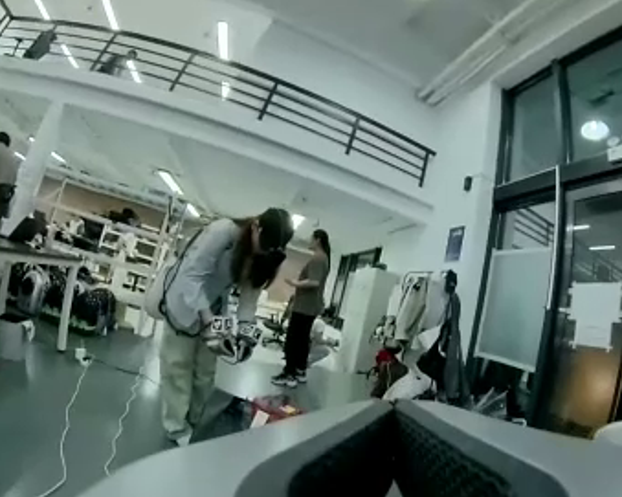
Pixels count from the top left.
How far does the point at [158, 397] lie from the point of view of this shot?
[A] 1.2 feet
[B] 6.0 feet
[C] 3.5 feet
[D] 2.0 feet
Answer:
[B]
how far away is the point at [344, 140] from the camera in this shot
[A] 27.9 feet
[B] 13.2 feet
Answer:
[B]
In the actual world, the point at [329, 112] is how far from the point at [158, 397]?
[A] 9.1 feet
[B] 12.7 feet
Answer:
[B]
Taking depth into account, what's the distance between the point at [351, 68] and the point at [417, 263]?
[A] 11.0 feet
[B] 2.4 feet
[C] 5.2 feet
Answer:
[A]
